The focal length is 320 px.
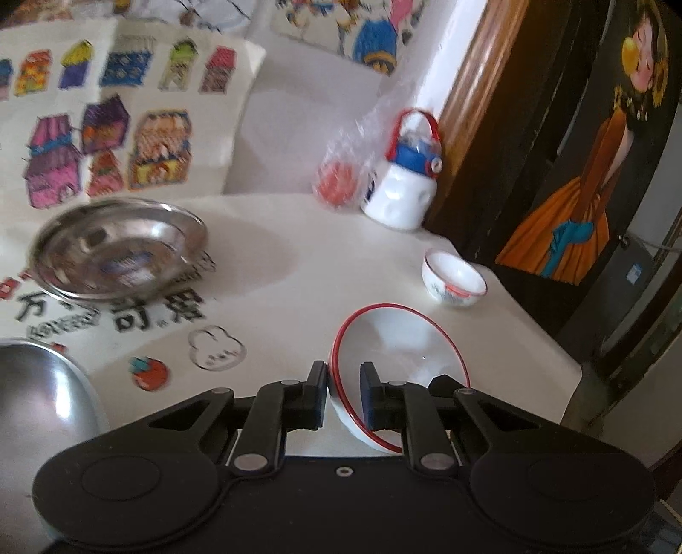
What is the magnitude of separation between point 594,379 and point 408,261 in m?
2.085

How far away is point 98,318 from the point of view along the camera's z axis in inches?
7.65

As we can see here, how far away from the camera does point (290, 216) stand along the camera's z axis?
0.429 m

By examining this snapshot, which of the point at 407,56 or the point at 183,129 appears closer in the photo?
the point at 183,129

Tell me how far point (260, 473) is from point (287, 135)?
1.531 ft

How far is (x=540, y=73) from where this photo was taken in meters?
0.468

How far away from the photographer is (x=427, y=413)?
0.265ft

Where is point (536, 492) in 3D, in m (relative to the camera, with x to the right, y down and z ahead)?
(0.037, 0.038, 0.044)

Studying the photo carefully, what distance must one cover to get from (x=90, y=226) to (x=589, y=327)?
202.7 centimetres

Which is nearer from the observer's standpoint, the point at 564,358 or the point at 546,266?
the point at 564,358

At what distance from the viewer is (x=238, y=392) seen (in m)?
0.199

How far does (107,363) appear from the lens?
17.2cm

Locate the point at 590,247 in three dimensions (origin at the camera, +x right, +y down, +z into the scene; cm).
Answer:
(92.0, -17.3, 92.0)

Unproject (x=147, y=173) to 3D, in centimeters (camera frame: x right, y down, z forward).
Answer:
(-24.3, -14.9, 32.0)

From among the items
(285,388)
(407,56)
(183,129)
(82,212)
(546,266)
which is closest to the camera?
(285,388)

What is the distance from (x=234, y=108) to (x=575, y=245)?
3.556 ft

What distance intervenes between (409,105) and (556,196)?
569 mm

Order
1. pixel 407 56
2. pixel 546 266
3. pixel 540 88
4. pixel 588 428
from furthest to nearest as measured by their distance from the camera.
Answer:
1. pixel 588 428
2. pixel 546 266
3. pixel 540 88
4. pixel 407 56

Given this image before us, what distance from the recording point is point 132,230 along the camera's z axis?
26.3 cm

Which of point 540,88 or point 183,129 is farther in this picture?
point 540,88

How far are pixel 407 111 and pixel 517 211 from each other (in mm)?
459

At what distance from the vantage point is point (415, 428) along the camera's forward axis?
73 millimetres

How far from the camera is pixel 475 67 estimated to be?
1.387 feet
